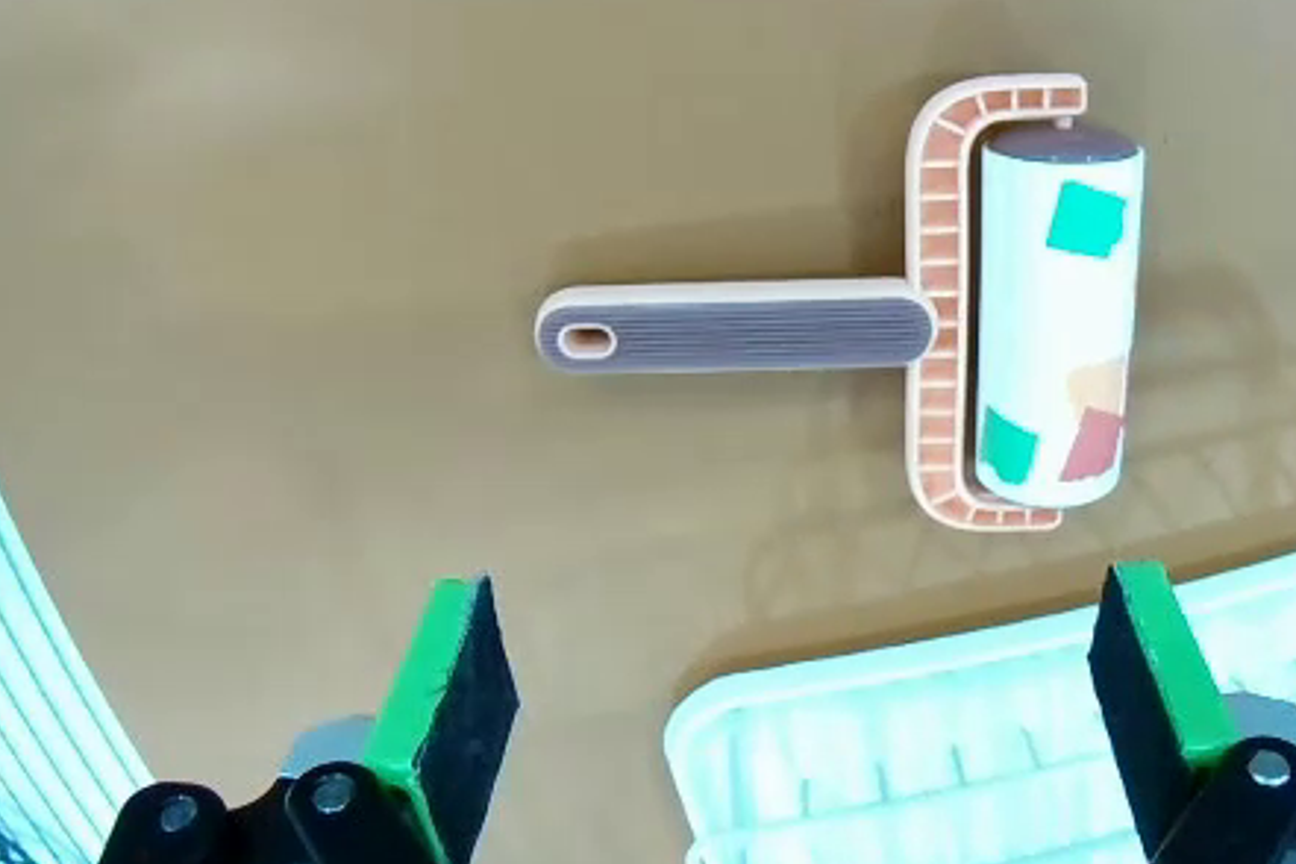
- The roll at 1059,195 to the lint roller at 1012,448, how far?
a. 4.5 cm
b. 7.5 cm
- b. 7.5 cm
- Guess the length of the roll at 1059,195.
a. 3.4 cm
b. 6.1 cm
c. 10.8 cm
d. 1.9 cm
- c. 10.8 cm
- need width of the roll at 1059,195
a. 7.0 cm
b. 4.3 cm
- b. 4.3 cm
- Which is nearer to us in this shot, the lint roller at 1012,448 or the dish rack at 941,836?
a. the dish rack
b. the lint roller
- b. the lint roller
